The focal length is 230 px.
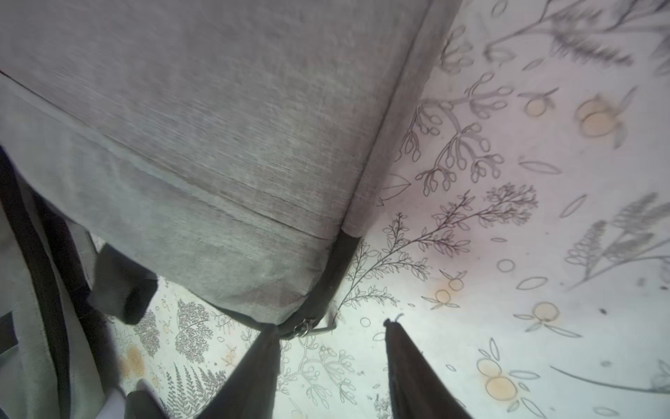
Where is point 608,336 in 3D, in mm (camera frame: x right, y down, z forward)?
(113, 49, 95)

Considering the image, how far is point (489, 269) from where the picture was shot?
0.111 meters

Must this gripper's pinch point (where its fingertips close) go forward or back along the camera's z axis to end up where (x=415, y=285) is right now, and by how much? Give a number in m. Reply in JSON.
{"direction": "forward", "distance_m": 0.032}

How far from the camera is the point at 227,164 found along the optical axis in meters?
0.103

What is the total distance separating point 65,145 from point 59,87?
0.027 metres

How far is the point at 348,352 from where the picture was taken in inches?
5.95

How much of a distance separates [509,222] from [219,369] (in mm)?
250

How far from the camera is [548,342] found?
10.4 centimetres

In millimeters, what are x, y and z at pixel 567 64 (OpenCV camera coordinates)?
(92, -52, 91)

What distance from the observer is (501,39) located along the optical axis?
9.9 cm

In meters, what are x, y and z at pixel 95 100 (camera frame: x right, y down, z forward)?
(-0.116, -0.049, 0.115)

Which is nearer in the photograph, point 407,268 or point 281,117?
point 281,117

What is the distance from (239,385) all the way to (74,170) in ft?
0.476

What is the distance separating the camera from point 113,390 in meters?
0.320

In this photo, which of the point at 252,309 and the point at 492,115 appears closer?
the point at 492,115

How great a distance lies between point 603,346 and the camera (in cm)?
9.6

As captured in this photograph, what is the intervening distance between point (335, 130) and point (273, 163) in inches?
1.17

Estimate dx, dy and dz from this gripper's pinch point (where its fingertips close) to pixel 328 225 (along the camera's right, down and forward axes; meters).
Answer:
(-0.002, -0.043, 0.018)

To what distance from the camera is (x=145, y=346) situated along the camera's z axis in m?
0.274

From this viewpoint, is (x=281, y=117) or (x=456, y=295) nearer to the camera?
(x=281, y=117)

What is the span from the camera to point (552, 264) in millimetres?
100

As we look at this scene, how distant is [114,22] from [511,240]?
0.204 metres

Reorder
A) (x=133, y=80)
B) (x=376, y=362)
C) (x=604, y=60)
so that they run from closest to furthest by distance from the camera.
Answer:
(x=604, y=60)
(x=133, y=80)
(x=376, y=362)

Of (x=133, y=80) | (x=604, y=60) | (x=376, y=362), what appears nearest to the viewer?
(x=604, y=60)

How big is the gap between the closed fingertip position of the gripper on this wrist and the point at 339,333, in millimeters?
63

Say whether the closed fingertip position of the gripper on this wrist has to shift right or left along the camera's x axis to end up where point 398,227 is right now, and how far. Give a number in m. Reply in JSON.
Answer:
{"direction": "right", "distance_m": 0.036}

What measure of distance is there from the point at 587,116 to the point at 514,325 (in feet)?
0.286
